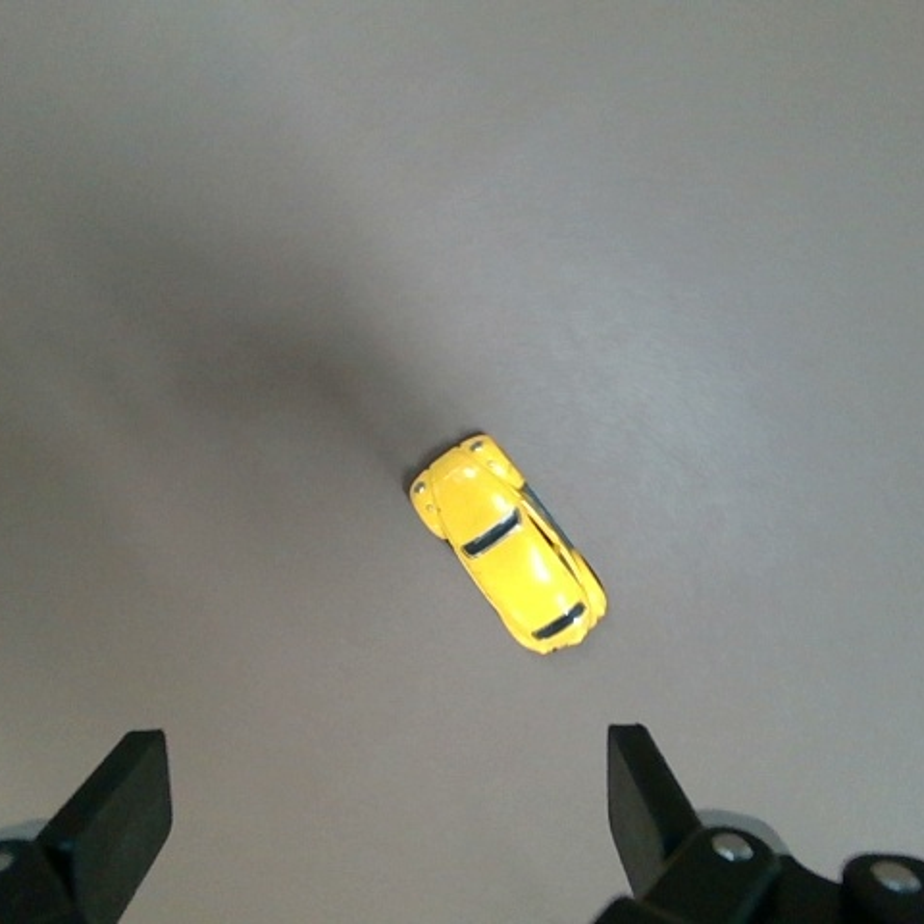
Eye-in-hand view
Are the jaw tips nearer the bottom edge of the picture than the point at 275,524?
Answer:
Yes
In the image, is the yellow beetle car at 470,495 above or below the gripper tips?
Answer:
Above
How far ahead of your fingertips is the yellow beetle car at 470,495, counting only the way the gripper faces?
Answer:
Approx. 136 mm
